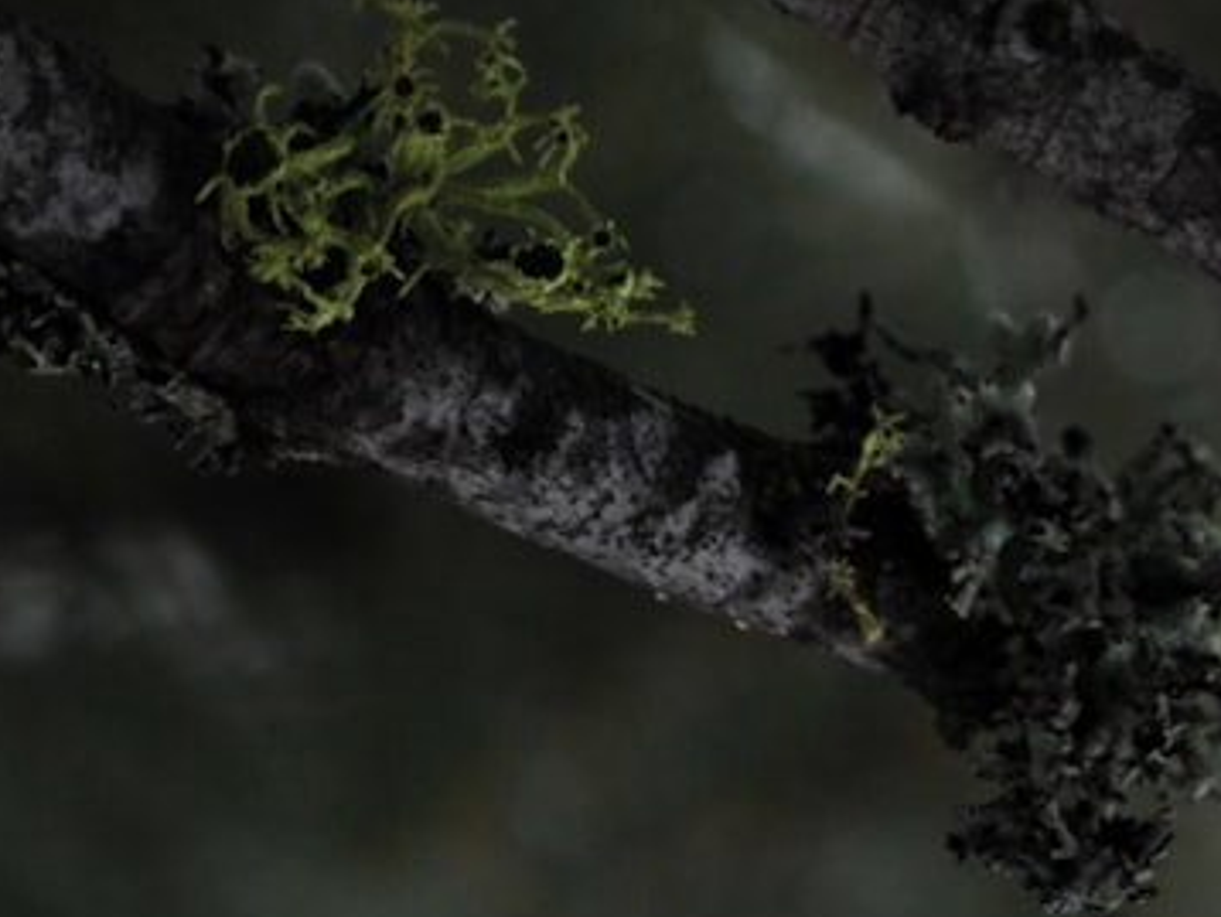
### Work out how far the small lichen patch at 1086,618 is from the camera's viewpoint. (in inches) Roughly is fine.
10 inches

